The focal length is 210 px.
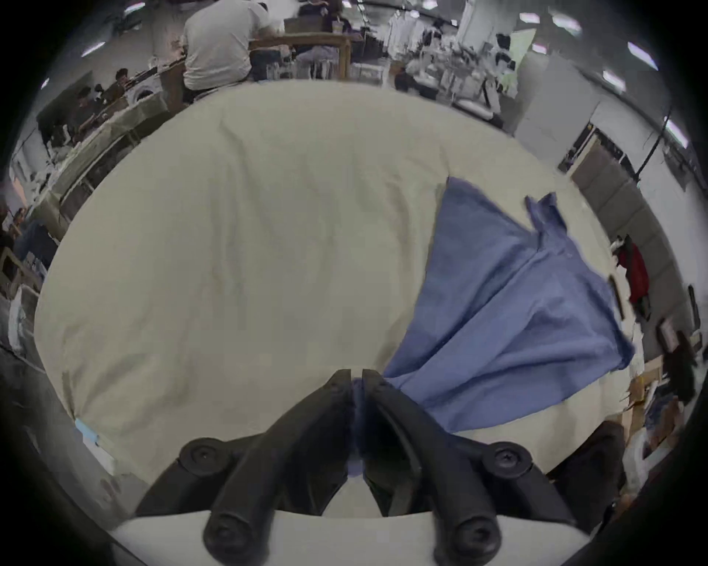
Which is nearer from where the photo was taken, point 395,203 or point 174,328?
point 174,328

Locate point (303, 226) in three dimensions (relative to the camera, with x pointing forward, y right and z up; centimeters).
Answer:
(20.9, -5.3, 5.9)

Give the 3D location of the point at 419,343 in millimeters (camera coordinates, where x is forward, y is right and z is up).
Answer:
(170, 56, -52)

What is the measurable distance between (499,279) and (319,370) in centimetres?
21.9

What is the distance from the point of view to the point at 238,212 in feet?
0.681

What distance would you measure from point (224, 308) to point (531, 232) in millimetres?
456

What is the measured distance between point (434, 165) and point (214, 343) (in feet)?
1.315

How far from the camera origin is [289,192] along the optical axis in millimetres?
230

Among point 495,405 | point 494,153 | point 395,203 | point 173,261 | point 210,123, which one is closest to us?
point 495,405

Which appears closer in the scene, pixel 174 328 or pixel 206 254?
pixel 174 328

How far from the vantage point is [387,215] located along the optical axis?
9.15 inches

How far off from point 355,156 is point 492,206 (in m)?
0.233

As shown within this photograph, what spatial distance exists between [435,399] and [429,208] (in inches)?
8.72

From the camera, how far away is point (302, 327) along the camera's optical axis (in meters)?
0.162

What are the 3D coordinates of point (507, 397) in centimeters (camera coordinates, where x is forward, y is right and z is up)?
(14.4, 14.4, -10.6)

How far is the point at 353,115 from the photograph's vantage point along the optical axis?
1.257 feet

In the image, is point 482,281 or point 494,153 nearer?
point 482,281

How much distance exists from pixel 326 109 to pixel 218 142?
27.1 cm

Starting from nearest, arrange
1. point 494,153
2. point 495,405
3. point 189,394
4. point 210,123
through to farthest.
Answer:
point 189,394, point 495,405, point 210,123, point 494,153

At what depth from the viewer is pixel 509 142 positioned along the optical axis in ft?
1.969

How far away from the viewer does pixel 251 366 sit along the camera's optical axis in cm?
14.2

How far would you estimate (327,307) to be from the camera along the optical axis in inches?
6.81

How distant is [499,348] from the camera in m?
0.161
